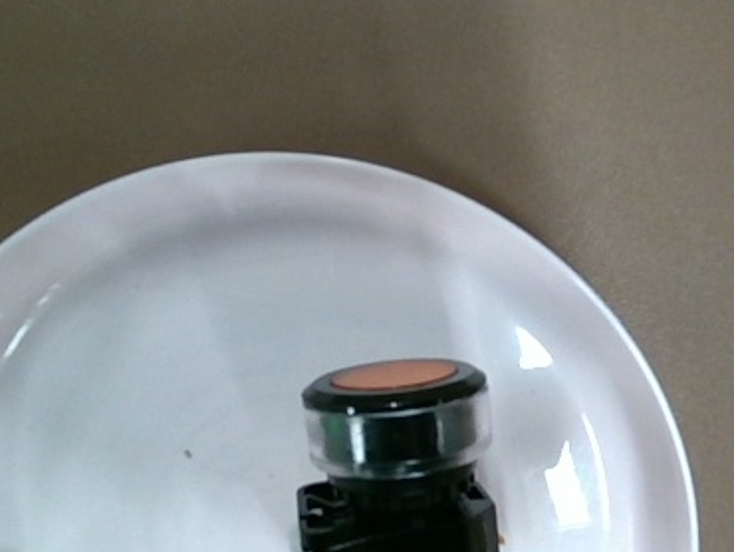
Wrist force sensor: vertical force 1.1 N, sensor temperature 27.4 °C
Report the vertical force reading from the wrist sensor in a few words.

1.1 N

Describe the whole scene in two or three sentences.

A round white plate sits on a plain brownish surface. On it stands a black device with a round orange top and a clear, shiny band below the top. Bright reflections show on the plate's glossy surface.

Measure the straight-line distance from pixel [24, 66] to the white plate at [131, 366]. Roughly is fine. Say it as you would aloud.

Seven centimetres

Taking 30 centimetres as the threshold, is the white plate at [131, 366] beyond it from the camera? Write 1 for yes and 0 for no.

0

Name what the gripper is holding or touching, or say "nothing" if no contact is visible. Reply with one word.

Nothing

Taking 7.1 centimetres as the threshold, is pixel [625, 493] beyond it from the camera? Write 1 for yes and 0 for no.

1

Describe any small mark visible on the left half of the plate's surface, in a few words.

A tiny dark speck

